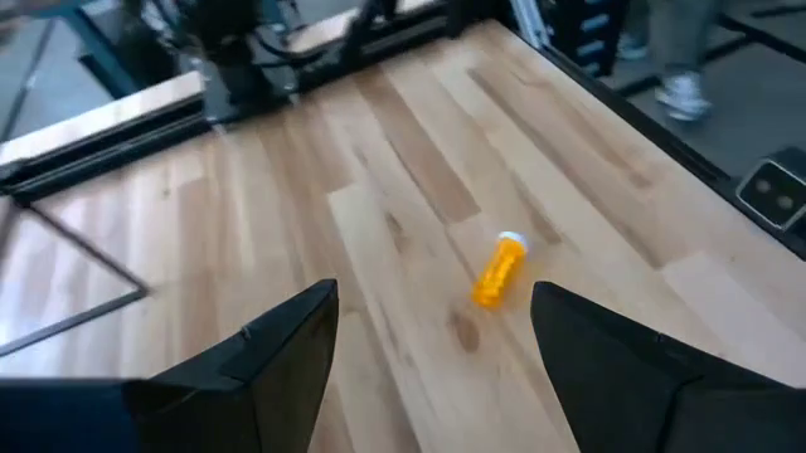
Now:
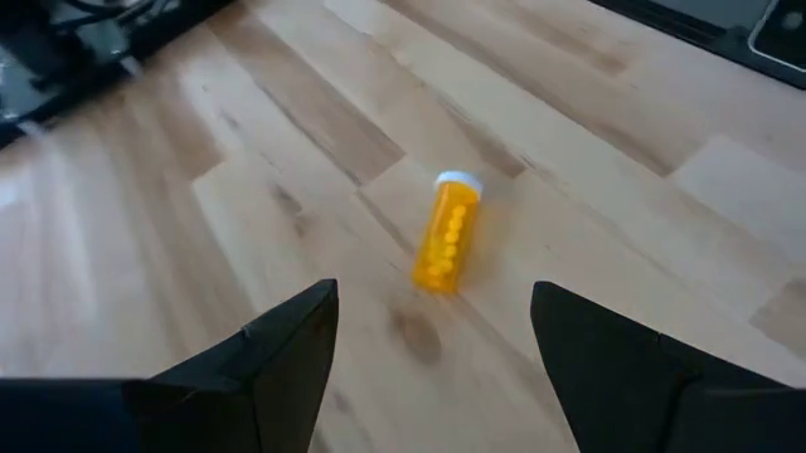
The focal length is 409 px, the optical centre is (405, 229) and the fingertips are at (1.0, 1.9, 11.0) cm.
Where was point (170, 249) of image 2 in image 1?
[308, 238]
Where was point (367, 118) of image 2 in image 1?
[459, 179]
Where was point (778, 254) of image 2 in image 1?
[716, 337]
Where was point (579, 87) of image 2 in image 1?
[614, 194]
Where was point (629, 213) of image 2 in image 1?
[625, 288]
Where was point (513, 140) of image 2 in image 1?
[558, 220]
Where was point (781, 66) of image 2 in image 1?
[756, 215]
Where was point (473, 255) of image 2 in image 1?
[514, 290]
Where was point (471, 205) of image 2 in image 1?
[518, 257]
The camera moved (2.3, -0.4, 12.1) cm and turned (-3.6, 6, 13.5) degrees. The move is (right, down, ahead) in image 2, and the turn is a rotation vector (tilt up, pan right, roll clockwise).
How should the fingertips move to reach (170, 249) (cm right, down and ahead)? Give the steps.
Same point in image 1: (308, 238)
Lens distortion: small
With the camera's turn undone = (308, 238) rotated by (3.6, -6, -13.5) degrees = (264, 241)
Parallax in x = 264 − 170 = 94 px
Pixels from centre = 264 − 405 = -141 px
Depth = (focal length × move right − pixels from centre × move ahead) ÷ parallax = (409 × 2.3 − (-141) × 12.1) ÷ 94 = (940.7 − (-1706.1)) ÷ 94 = 2646.8 ÷ 94 = 28.2 cm
Right of the camera = (x − centre x) × depth ÷ focal length = (170 − 405) × 28.2 ÷ 409 = -16.2 cm
Down from the camera = (y − centre y) × depth ÷ focal length = (249 − 229) × 28.2 ÷ 409 = 1.4 cm
From the fingertips = (right, down, depth) − fingertips = (-16.2, 1.4, 28.2) − (1.0, 1.9, 11.0) = (-17.2, -0.5, 17.2) cm
Between the fingers? no
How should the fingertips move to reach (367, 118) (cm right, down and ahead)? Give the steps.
Same point in image 1: (459, 179)
Lens distortion: small
With the camera's turn undone = (459, 179) rotated by (3.6, -6, -13.5) degrees = (400, 147)
Parallax in x = 400 − 367 = 33 px
Pixels from centre = 400 − 405 = -5 px
Depth = (focal length × move right − pixels from centre × move ahead) ÷ parallax = (409 × 2.3 − (-5) × 12.1) ÷ 33 = (940.7 − (-60.5)) ÷ 33 = 1001.2 ÷ 33 = 30.3 cm
Right of the camera = (x − centre x) × depth ÷ focal length = (367 − 405) × 30.3 ÷ 409 = -2.8 cm
Down from the camera = (y − centre y) × depth ÷ focal length = (118 − 229) × 30.3 ÷ 409 = -8.2 cm
From the fingertips = (right, down, depth) − fingertips = (-2.8, -8.2, 30.3) − (1.0, 1.9, 11.0) = (-3.8, -10.1, 19.3) cm
Between the fingers? no
